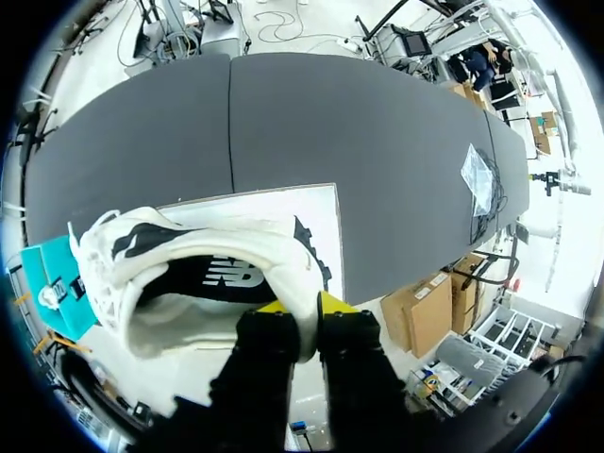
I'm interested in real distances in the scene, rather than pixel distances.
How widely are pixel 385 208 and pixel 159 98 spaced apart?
0.647m

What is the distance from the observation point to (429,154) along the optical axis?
1.680 feet

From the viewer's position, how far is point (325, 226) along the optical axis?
34.4cm

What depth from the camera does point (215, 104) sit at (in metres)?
0.356

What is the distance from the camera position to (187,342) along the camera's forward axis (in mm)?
110

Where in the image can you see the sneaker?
(188, 274)

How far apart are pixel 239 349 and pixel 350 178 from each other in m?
0.437

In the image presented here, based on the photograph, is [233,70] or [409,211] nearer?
[233,70]

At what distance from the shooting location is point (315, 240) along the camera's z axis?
0.343 m

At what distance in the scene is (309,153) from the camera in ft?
1.387

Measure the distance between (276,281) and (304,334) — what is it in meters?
0.031

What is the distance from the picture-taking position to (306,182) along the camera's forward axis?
1.407ft

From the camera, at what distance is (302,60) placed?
38.7 centimetres

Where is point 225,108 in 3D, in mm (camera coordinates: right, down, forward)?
(-180, -255, 364)

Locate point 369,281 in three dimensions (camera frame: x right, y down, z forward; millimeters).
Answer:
(172, 160, 502)

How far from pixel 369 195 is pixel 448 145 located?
0.414 meters

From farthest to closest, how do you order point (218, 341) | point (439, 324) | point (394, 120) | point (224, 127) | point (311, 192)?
1. point (439, 324)
2. point (394, 120)
3. point (224, 127)
4. point (311, 192)
5. point (218, 341)
